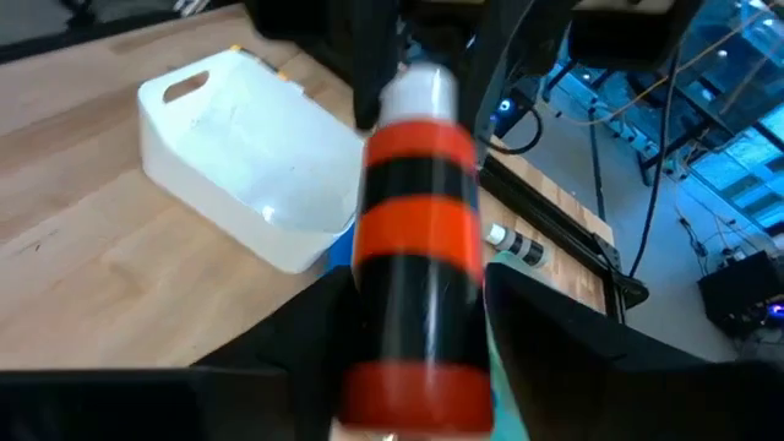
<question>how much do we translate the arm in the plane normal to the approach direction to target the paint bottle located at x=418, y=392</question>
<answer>5 millimetres left and 2 millimetres down</answer>
